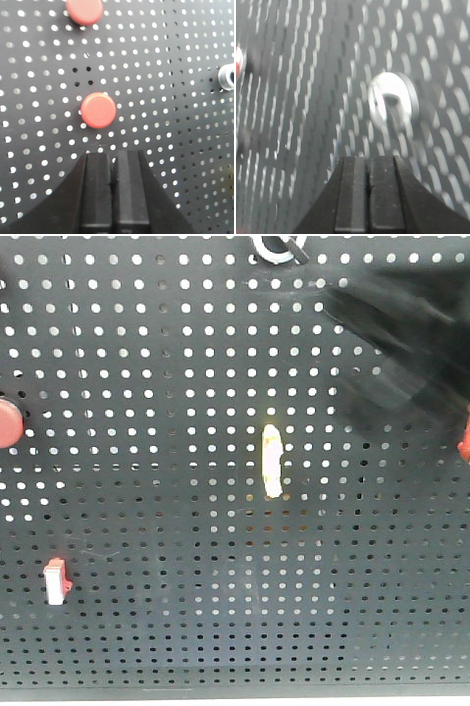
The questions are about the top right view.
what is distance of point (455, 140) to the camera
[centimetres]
19.0 cm.
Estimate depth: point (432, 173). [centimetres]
20.5 cm.
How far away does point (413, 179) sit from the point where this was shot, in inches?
3.5 in.
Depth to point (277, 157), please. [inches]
12.4 in.
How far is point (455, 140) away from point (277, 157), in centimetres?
21.8 cm.
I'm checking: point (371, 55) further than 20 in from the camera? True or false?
False.
